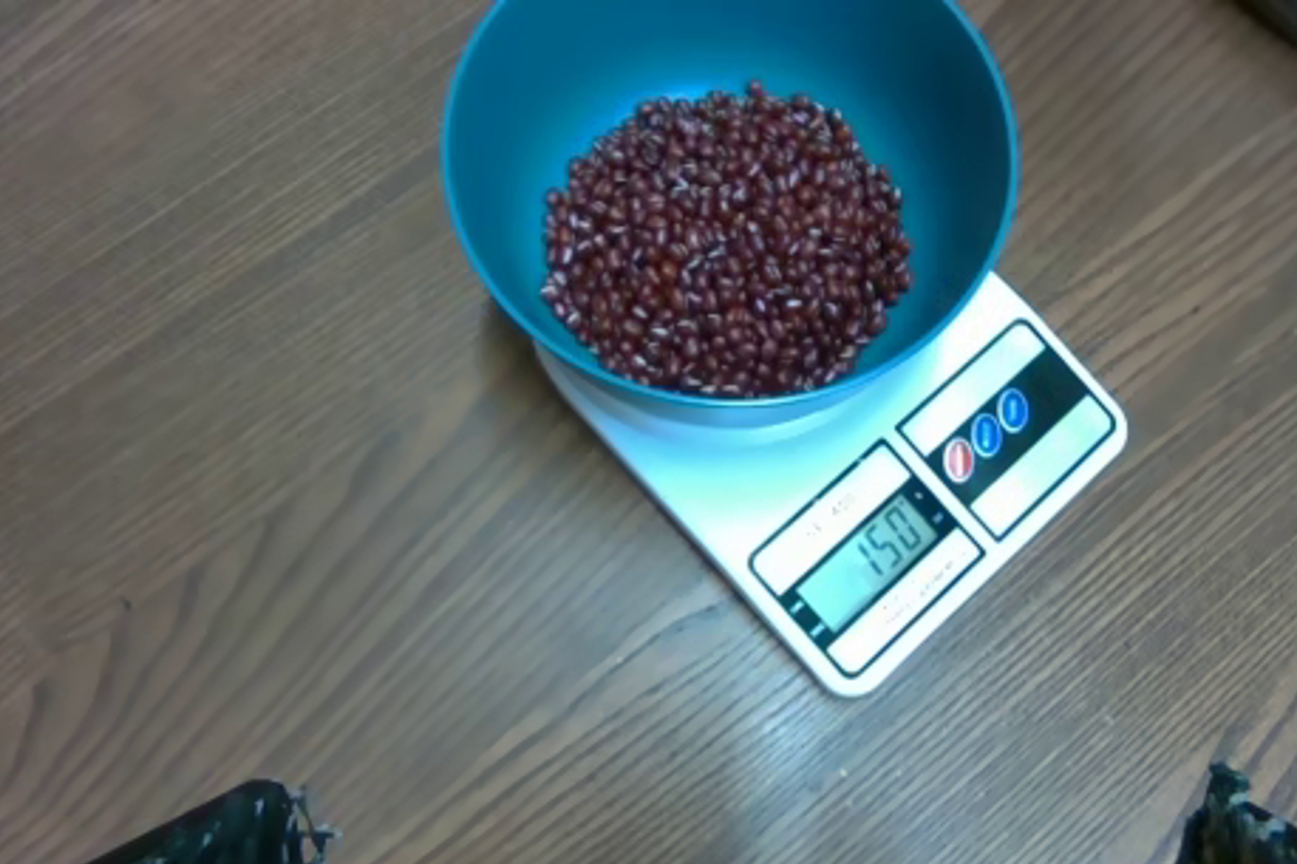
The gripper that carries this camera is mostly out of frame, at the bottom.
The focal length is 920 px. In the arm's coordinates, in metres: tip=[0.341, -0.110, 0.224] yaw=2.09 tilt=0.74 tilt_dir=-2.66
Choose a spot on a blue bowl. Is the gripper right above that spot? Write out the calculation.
Blue bowl: at (570, 58)
Going straight down, the gripper lands at: (725, 796)
Error right in the picture ≈ -0.057 m
Error up in the picture ≈ 0.234 m
Picture right, in the arm's axes = (cos(yaw), sin(yaw)) = (cos(2.09), sin(2.09)) = (-0.496, 0.868)
Picture up, in the arm's axes = (-sin(yaw), cos(yaw)) = (-0.868, -0.496)
Move = error right · picture right + error up · picture up = -0.057 · (-0.496, 0.868) + 0.234 · (-0.868, -0.496) = (-0.175, -0.166) m
Goal = tip + move = (0.341, -0.110) + (-0.175, -0.166) = (0.166, -0.276) m
Length of the move = √((-0.175)² + (-0.166)²) = 0.241 m
Lined up (within 0.02 m)? 0.241 ≥ 0.02, so no
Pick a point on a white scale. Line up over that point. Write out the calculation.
White scale: at (859, 508)
Going straight down, the gripper lands at: (725, 796)
Error right in the picture ≈ 0.045 m
Error up in the picture ≈ 0.099 m
Picture right, in the arm's axes = (cos(yaw), sin(yaw)) = (cos(2.09), sin(2.09)) = (-0.496, 0.868)
Picture up, in the arm's axes = (-sin(yaw), cos(yaw)) = (-0.868, -0.496)
Move = error right · picture right + error up · picture up = 0.045 · (-0.496, 0.868) + 0.099 · (-0.868, -0.496) = (-0.108, -0.010) m
Goal = tip + move = (0.341, -0.110) + (-0.108, -0.010) = (0.233, -0.120) m
Length of the move = √((-0.108)² + (-0.010)²) = 0.108 m
Lined up already (within 0.02 m)? 0.108 ≥ 0.02, so no
